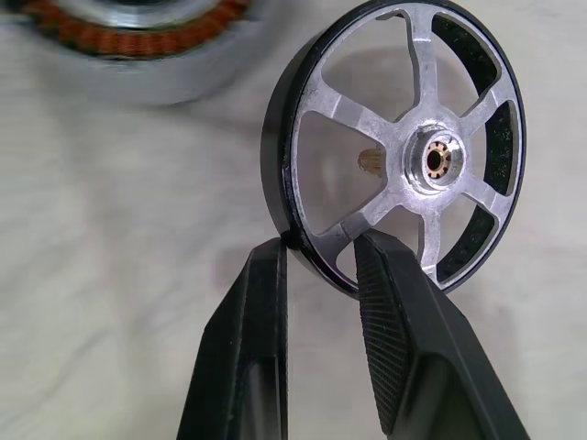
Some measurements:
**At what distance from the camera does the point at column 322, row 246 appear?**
9 centimetres

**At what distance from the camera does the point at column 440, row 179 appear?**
10 centimetres

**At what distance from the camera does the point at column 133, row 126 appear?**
12 centimetres

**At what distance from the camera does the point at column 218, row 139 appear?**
12 centimetres

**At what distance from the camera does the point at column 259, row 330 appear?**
6 centimetres

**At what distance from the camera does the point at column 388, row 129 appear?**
10 centimetres

